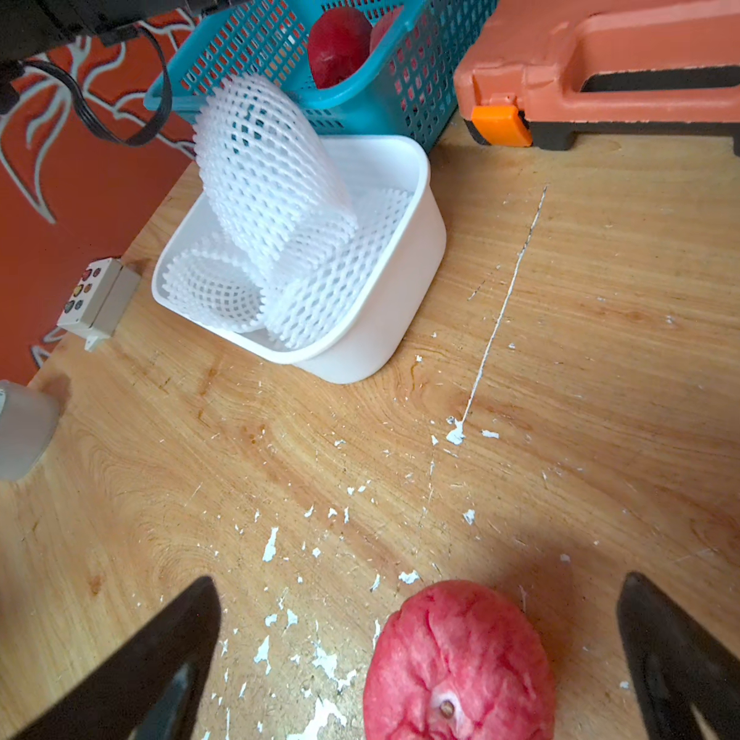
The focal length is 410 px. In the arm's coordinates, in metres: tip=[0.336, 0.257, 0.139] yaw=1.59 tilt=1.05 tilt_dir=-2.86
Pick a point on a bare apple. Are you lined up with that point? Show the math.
Bare apple: pixel (457, 663)
Going straight down, the gripper lands at: (510, 607)
Offset right in the image ≈ -0.015 m
Offset up in the image ≈ -0.016 m
Image right, in the arm's axes = (cos(yaw), sin(yaw)) = (cos(1.59), sin(1.59)) = (-0.019, 1.000)
Image up, in the arm's axes = (-sin(yaw), cos(yaw)) = (-1.000, -0.019)
Move = offset right × image right + offset up × image up = -0.015 × (-0.019, 1.000) + (-0.016) × (-1.000, -0.019) = (0.016, -0.015) m
Goal = tip + move = (0.336, 0.257) + (0.016, -0.015) = (0.352, 0.242) m
Length of the move = √(0.016² + (-0.015)²) = 0.022 m
Lined up (within 0.02 m)? 0.022 ≥ 0.02, so no
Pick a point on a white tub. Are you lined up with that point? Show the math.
White tub: pixel (405, 270)
Going straight down, the gripper lands at: (510, 607)
Offset right in the image ≈ -0.049 m
Offset up in the image ≈ 0.174 m
Image right, in the arm's axes = (cos(yaw), sin(yaw)) = (cos(1.59), sin(1.59)) = (-0.019, 1.000)
Image up, in the arm's axes = (-sin(yaw), cos(yaw)) = (-1.000, -0.019)
Move = offset right × image right + offset up × image up = -0.049 × (-0.019, 1.000) + 0.174 × (-1.000, -0.019) = (-0.173, -0.052) m
Goal = tip + move = (0.336, 0.257) + (-0.173, -0.052) = (0.163, 0.205) m
Length of the move = √((-0.173)² + (-0.052)²) = 0.181 m
Lined up (within 0.02 m)? 0.181 ≥ 0.02, so no
